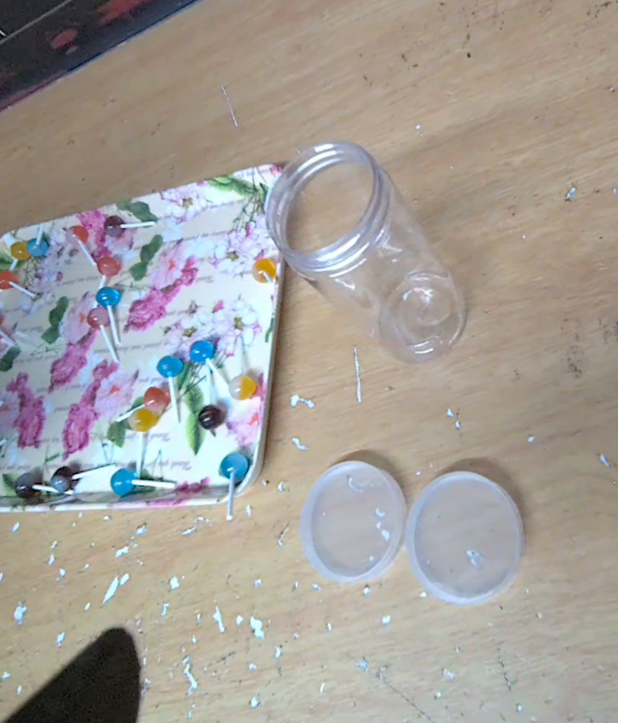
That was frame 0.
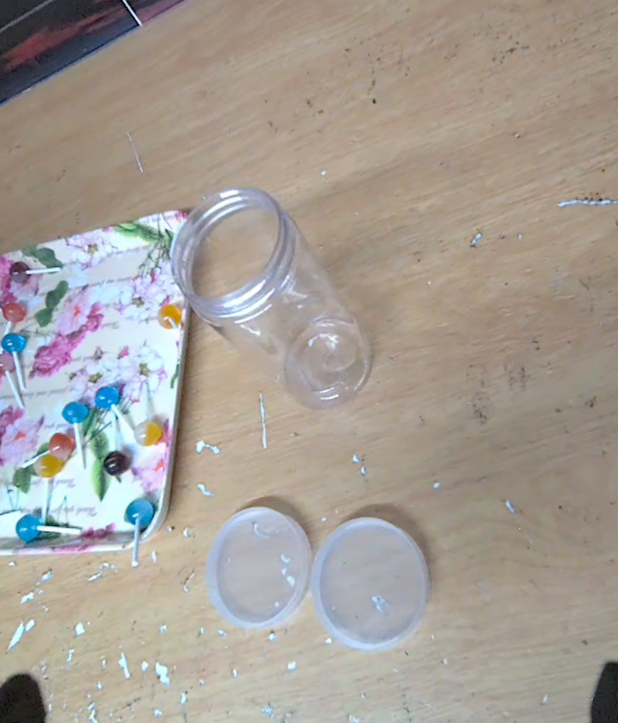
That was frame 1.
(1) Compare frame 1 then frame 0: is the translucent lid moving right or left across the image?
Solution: right
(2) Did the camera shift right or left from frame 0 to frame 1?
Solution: right
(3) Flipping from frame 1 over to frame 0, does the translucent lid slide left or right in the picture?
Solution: right
